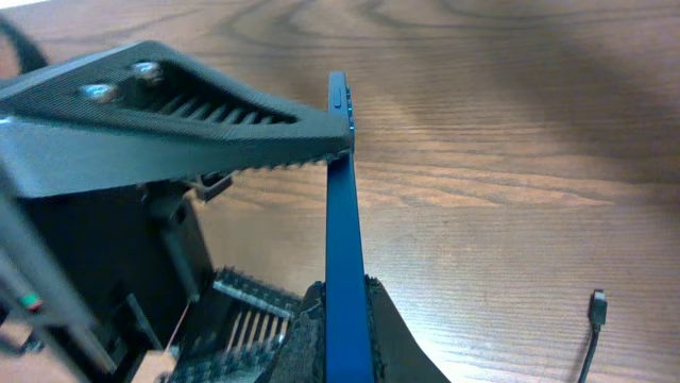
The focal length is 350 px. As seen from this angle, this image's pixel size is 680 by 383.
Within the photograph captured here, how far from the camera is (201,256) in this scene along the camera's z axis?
0.546 feet

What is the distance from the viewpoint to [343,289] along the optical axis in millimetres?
76

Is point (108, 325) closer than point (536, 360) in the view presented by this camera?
Yes

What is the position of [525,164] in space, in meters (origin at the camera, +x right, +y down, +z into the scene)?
(0.200, -0.027, 0.363)

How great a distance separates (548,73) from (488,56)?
66 millimetres

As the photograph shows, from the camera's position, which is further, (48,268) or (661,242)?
(661,242)

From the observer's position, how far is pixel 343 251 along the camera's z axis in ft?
0.28

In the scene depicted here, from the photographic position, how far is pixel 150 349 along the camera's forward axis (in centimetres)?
14.2

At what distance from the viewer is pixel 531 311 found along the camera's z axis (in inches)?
13.50

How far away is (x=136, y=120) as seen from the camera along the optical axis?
7.6 cm

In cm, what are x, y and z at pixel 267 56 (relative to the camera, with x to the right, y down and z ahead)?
(-9.2, -17.5, 45.3)

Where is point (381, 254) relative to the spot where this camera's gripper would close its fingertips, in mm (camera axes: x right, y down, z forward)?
(50, 37, 289)

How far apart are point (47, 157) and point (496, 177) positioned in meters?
0.38

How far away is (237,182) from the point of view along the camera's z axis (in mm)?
437

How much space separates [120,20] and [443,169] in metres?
0.53

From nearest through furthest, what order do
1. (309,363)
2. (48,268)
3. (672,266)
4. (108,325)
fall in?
(309,363), (48,268), (108,325), (672,266)

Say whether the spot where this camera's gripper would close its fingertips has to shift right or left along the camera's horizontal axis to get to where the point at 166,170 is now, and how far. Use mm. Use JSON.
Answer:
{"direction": "left", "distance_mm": 40}

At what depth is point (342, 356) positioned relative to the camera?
65 millimetres

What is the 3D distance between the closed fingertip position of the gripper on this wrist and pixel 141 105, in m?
0.08

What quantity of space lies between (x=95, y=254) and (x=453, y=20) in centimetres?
42.6

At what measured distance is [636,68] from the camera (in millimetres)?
352

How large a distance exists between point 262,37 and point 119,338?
42.0 centimetres

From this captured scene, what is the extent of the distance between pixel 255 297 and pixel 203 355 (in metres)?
0.03

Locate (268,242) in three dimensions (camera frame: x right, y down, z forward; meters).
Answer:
(-0.083, 0.062, 0.417)

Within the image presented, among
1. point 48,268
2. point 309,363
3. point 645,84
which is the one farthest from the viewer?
point 645,84

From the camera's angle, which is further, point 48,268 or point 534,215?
point 534,215

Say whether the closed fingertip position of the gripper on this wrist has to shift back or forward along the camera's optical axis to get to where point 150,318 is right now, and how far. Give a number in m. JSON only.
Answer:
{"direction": "forward", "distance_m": 0.036}
